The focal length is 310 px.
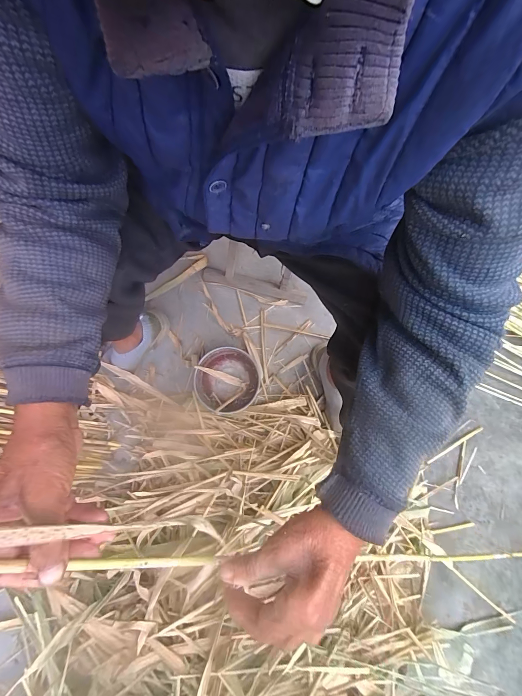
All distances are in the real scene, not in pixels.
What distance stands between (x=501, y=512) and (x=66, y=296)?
103.0 centimetres

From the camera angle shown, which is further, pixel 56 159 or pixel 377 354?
pixel 377 354

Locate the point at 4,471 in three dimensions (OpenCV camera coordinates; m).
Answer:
(-0.198, 0.095, 0.235)

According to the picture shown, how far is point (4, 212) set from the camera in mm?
273

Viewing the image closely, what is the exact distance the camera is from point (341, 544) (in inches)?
10.84

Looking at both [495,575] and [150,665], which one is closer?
[150,665]

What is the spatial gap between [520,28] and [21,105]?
29.5 centimetres

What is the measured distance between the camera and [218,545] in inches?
23.78

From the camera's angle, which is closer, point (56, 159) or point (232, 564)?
point (56, 159)

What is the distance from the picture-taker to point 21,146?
23.7 cm

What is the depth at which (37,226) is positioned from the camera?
28.0 cm

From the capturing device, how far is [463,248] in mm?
238

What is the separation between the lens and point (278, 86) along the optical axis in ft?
0.52

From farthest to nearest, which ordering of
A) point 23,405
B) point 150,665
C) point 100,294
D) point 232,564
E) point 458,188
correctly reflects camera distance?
point 150,665
point 100,294
point 232,564
point 23,405
point 458,188

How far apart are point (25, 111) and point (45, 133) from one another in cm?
1.8

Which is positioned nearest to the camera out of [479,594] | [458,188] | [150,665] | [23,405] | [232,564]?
[458,188]

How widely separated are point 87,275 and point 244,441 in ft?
1.98

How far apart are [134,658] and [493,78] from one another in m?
0.80

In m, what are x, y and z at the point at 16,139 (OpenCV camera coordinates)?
(-0.191, -0.162, 0.233)

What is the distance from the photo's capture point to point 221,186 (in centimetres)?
26.7

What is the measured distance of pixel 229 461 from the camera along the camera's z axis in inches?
29.09

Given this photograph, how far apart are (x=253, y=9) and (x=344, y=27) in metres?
0.05

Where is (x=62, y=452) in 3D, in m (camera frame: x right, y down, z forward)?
(-0.161, 0.084, 0.249)
